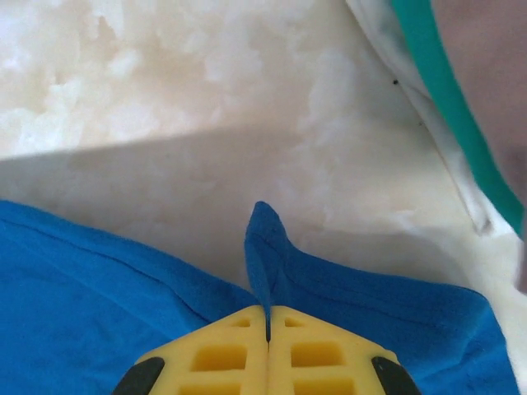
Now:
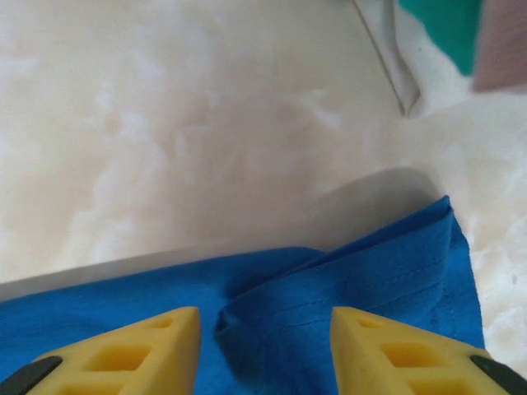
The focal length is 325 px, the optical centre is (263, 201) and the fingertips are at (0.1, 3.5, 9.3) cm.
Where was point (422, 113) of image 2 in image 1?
[492, 234]
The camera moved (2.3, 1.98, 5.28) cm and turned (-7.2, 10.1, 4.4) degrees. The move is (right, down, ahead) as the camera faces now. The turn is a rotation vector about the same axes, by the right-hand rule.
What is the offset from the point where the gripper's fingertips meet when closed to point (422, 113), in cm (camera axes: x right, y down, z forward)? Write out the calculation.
In image 1: (492, 234)
Lens distortion: small
Corrected for the turn = (492, 234) rotated by (7.2, -10.1, -4.4) degrees = (415, 178)
Shift in y = 178 - 113 = 65 px
Pixels from centre = 178 - 201 = -23 px
Depth = (focal length · move down - pixels from centre · move ahead) / shift = (325 · 1.98 - (-23) · 5.28) / 65 = (643.5 - (-121.44)) / 65 = 764.94 / 65 = 11.8 cm
Right of the camera = (x - centre x) · depth / focal length = (422 - 263) · 11.8 / 325 = 5.8 cm
Down from the camera = (y - centre y) · depth / focal length = (113 - 201) · 11.8 / 325 = -3.2 cm
Offset = (right, down, depth) - fingertips = (5.8, -3.2, 11.8) - (0.1, 3.5, 9.3) = (5.7, -6.7, 2.5) cm
Would the fingertips close on that exact spot? no
